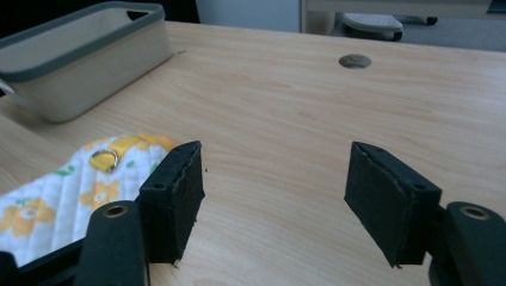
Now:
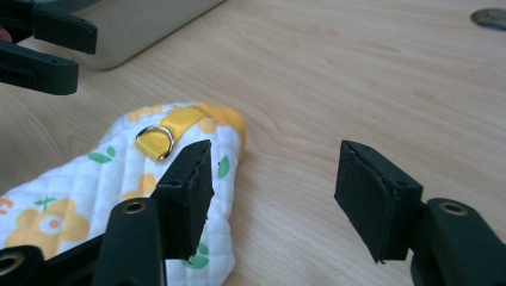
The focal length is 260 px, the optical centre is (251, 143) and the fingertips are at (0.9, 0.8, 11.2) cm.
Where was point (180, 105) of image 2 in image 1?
[124, 136]
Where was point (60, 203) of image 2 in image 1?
[34, 201]
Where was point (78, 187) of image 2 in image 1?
[47, 191]
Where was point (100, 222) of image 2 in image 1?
[64, 211]
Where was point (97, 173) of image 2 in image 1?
[61, 182]
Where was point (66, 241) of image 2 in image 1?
[39, 222]
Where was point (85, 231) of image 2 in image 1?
[53, 217]
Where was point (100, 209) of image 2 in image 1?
[64, 203]
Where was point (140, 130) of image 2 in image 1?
[93, 153]
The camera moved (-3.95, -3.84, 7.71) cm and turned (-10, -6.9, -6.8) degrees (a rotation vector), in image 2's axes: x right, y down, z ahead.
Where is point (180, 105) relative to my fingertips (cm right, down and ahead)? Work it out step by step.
Same point in image 1: (124, 136)
Lens distortion: small
Corrected for the turn = (124, 136) rotated by (10, 6.9, 6.8) degrees = (163, 78)
Disparity in y = 78 − 105 = -27 px
Pixels from centre = 78 − 143 = -65 px
Depth = (focal length × move down − pixels from centre × move ahead) / disparity = (260 × (-3.84) − (-65) × 7.71) / (-27) = (-998.4 − (-501.15)) / (-27) = -497.25 / (-27) = 18.4 cm
Right of the camera = (x − centre x) × depth / focal length = (180 − 251) × 18.4 / 260 = -5.0 cm
Down from the camera = (y − centre y) × depth / focal length = (105 − 143) × 18.4 / 260 = -2.7 cm
Offset = (right, down, depth) − fingertips = (-5.0, -2.7, 18.4) − (0.9, 0.8, 11.2) = (-5.9, -3.5, 7.2) cm
Would the fingertips close on that exact spot? no
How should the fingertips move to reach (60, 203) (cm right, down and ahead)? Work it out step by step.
Same point in image 1: (34, 201)
Lens distortion: small
Corrected for the turn = (34, 201) rotated by (10, 6.9, 6.8) degrees = (83, 130)
Disparity in y = 130 − 203 = -73 px
Pixels from centre = 130 − 143 = -13 px
Depth = (focal length × move down − pixels from centre × move ahead) / disparity = (260 × (-3.84) − (-13) × 7.71) / (-73) = (-998.4 − (-100.23)) / (-73) = -898.17 / (-73) = 12.3 cm
Right of the camera ≈ -9.2 cm
Down from the camera ≈ 2.9 cm
Offset = (right, down, depth) − fingertips = (-9.2, 2.9, 12.3) − (0.9, 0.8, 11.2) = (-10.1, 2.1, 1.1) cm
Would the fingertips close on that exact spot? no
